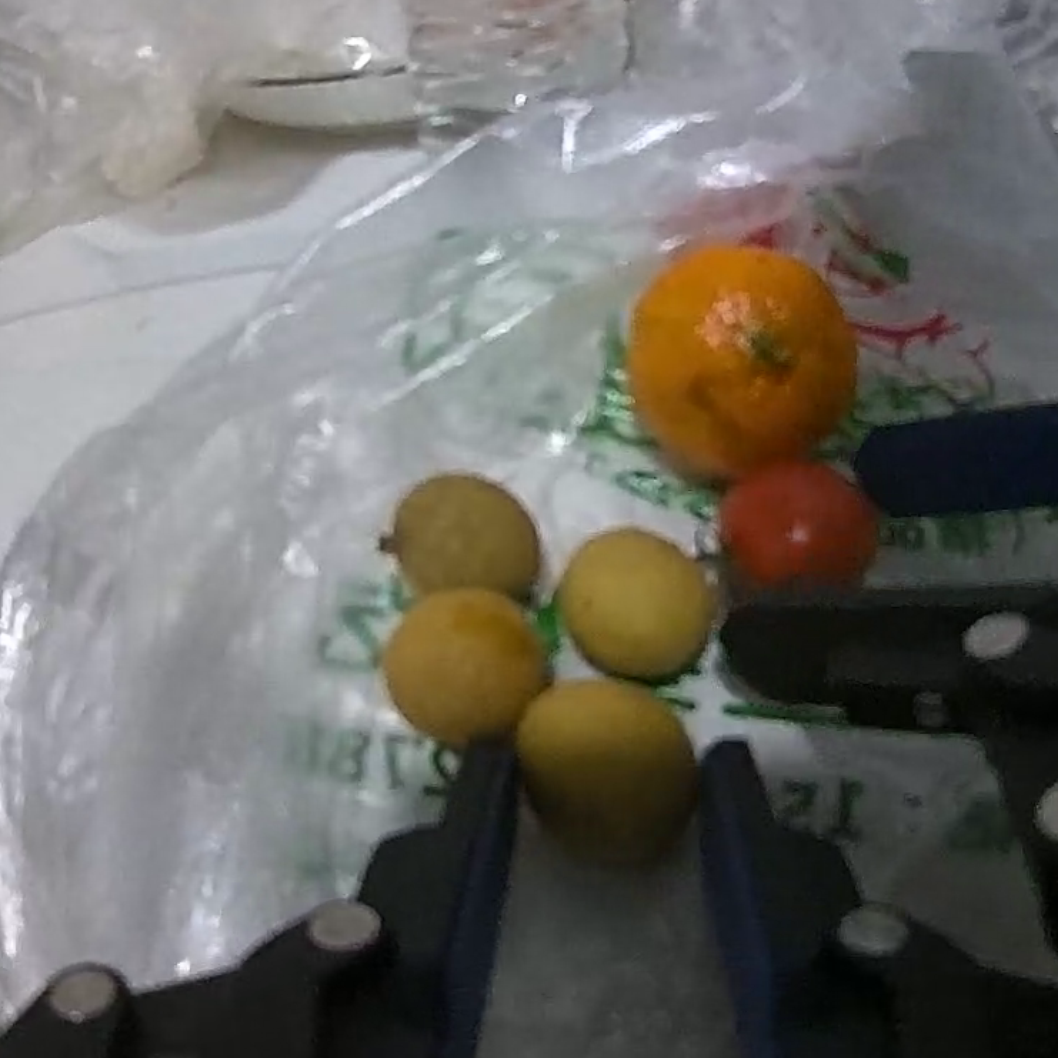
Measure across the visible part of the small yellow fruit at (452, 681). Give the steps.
Actual span ≈ 2.4 cm
Edge pixels: (417, 728), (511, 603)
Span in pixels = √((511 − 417)² + (728 − 603)²) = 156 px
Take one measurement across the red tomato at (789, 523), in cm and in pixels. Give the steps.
Actual span ≈ 2.7 cm
Edge pixels: (719, 526), (876, 520)
Span in pixels = √((876 − 719)² + (526 − 520)²) = 157 px
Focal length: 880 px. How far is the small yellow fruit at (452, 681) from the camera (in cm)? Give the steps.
Distance from the camera = focal length × actual span ÷ span in pixels = 880 × 2.4 ÷ 156 = 13.5 cm
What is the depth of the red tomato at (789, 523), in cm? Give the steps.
Distance from the camera = focal length × actual span ÷ span in pixels = 880 × 2.7 ÷ 157 = 15.1 cm
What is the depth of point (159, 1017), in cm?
6.5
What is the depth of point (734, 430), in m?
0.151
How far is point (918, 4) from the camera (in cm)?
16.0
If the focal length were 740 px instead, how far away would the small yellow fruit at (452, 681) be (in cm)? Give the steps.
Distance from the camera = focal length × actual span ÷ span in pixels = 740 × 2.4 ÷ 156 = 11.4 cm
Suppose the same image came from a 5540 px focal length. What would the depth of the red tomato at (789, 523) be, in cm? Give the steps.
Distance from the camera = focal length × actual span ÷ span in pixels = 5540 × 2.7 ÷ 157 = 95.3 cm
